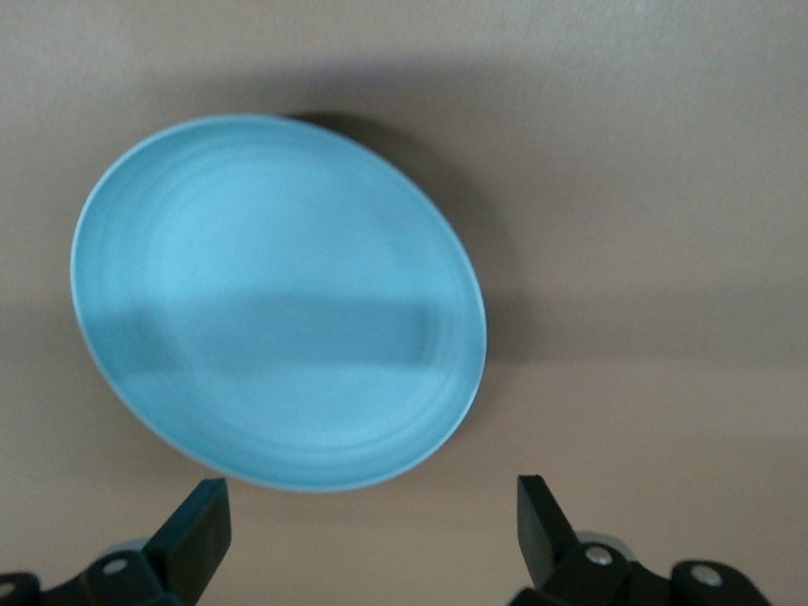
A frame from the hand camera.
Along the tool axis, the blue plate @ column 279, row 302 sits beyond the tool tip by 0.090 m.
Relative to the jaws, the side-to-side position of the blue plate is 0.053 m left.
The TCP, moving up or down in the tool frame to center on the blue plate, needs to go 0.051 m up.
